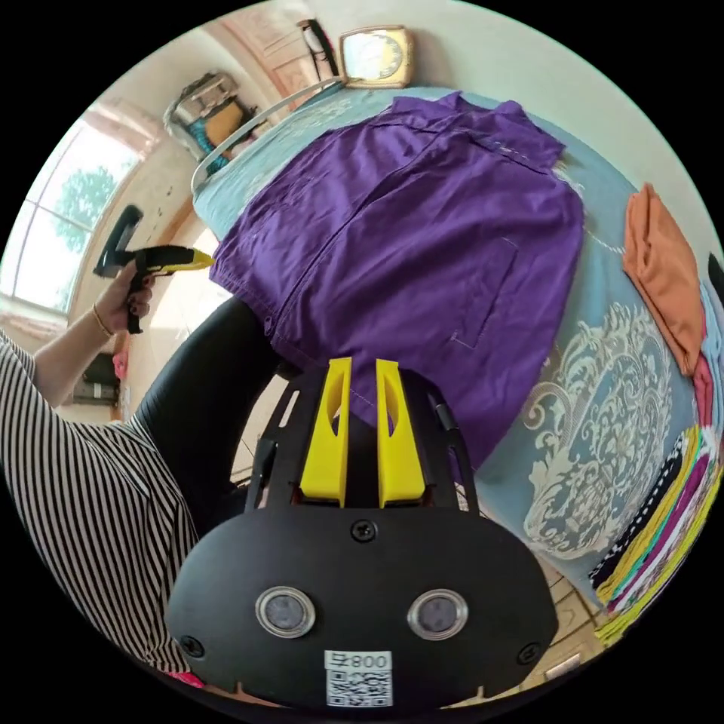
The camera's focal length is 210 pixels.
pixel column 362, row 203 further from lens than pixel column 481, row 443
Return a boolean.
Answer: true
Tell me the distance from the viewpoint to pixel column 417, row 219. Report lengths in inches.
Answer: 10.8 inches
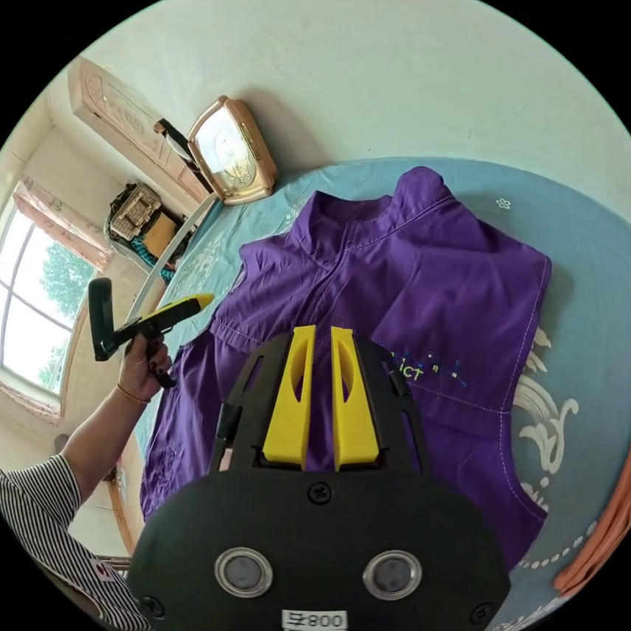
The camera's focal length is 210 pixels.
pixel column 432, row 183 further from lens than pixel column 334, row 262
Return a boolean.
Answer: false
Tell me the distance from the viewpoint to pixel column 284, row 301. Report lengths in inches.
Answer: 12.9 inches
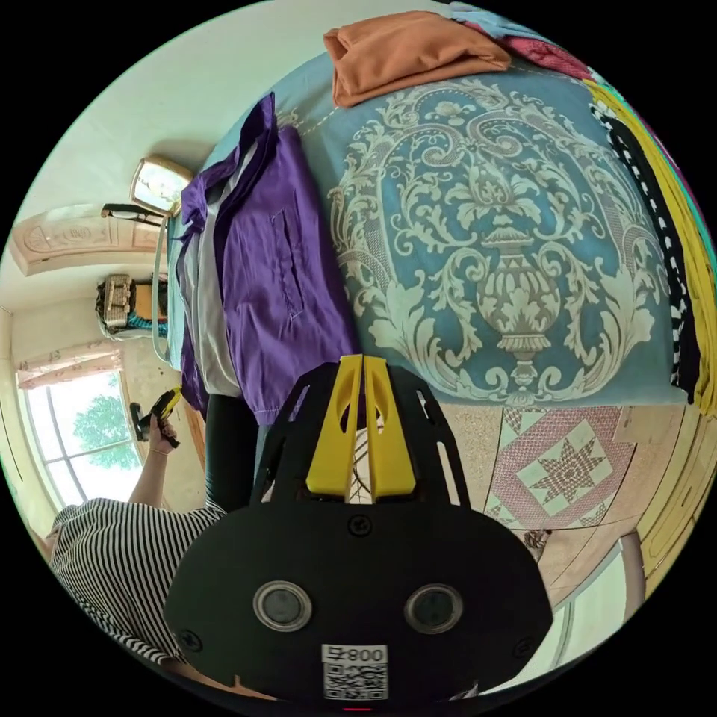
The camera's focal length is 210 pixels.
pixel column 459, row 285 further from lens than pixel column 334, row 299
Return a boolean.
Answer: false
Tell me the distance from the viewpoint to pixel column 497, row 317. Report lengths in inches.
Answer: 6.3 inches
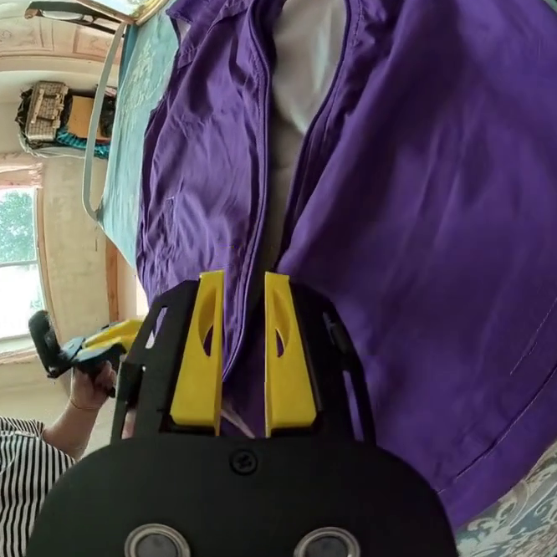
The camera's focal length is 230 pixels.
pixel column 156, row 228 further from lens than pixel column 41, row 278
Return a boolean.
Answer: false
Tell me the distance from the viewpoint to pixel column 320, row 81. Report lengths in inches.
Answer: 6.7 inches
